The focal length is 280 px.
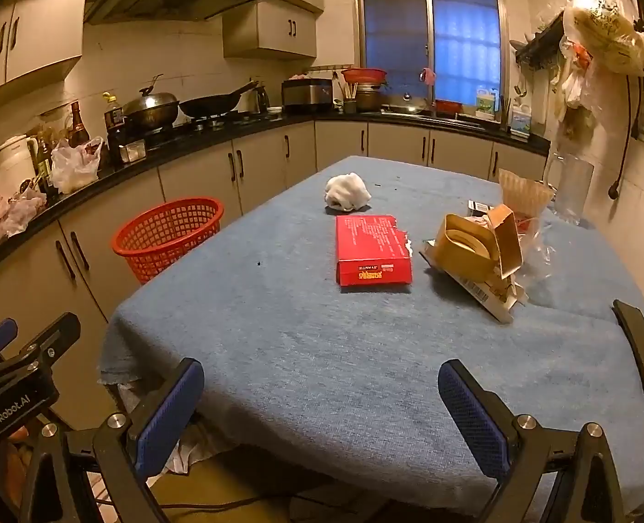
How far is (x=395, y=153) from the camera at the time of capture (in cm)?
155.2

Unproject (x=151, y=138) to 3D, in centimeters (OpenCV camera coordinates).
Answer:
(-72.8, -54.3, 96.8)

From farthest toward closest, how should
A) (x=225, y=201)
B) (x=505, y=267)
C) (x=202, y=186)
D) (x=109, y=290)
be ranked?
(x=225, y=201)
(x=202, y=186)
(x=109, y=290)
(x=505, y=267)

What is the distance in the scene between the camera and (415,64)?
1697mm

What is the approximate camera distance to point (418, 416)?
156mm

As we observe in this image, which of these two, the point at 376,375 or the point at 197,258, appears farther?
the point at 197,258

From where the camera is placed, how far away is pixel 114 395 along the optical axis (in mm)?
264

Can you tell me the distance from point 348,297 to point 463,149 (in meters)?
1.49

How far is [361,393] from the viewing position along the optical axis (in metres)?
0.17

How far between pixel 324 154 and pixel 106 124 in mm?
1334

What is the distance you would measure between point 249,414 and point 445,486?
13.8cm

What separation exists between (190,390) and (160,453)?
31mm

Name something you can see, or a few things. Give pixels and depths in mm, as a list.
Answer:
- table [327,352]: 206 mm

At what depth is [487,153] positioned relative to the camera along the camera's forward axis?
4.254 feet

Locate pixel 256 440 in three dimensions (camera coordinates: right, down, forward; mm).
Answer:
(-49, 131, 173)

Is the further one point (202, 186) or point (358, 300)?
point (202, 186)

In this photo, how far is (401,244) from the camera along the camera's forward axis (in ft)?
0.96

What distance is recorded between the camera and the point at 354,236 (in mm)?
312
